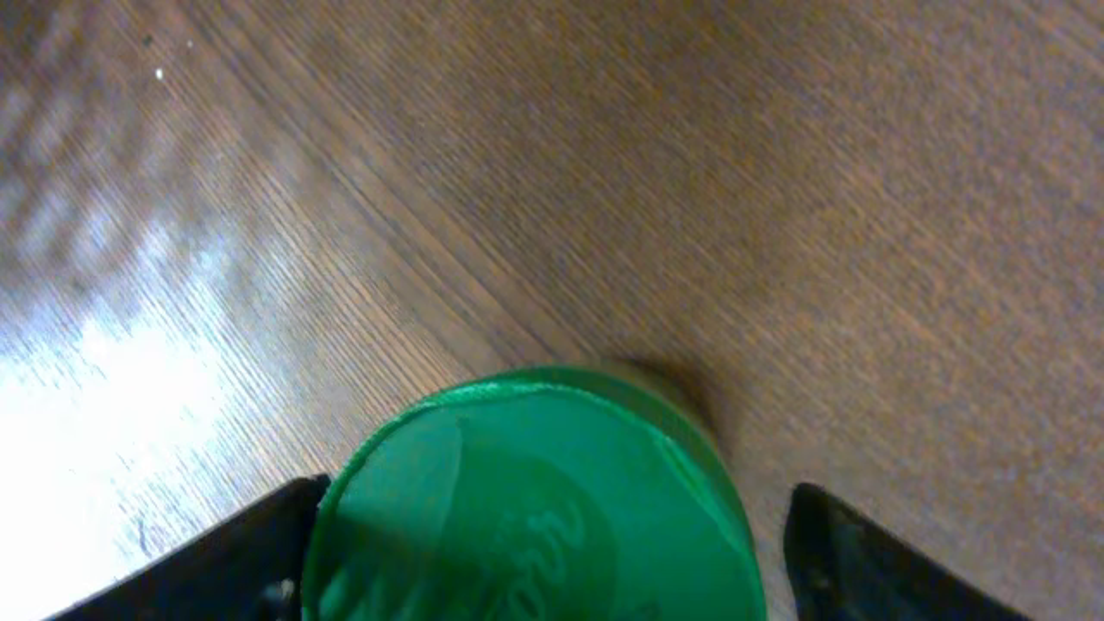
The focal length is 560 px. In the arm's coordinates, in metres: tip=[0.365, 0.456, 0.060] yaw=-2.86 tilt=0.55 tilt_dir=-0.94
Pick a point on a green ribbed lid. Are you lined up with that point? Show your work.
Green ribbed lid: pixel (535, 502)
Going straight down, the gripper lands at: (545, 514)
Offset right in the image ≈ 0.002 m
Offset up in the image ≈ 0.007 m
Image right, in the arm's axes = (cos(yaw), sin(yaw)) = (cos(-2.86), sin(-2.86)) = (-0.961, -0.278)
Image up, in the arm's axes = (-sin(yaw), cos(yaw)) = (0.278, -0.961)
Move = offset right · image right + offset up · image up = 0.002 · (-0.961, -0.278) + 0.007 · (0.278, -0.961) = (0.000, -0.007) m
Target = tip + move = (0.365, 0.456) + (0.000, -0.007) = (0.365, 0.449) m
Length of the move = √(0.000² + (-0.007)²) = 0.007 m
Lined up (within 0.02 m)? 0.007 < 0.02, so yes
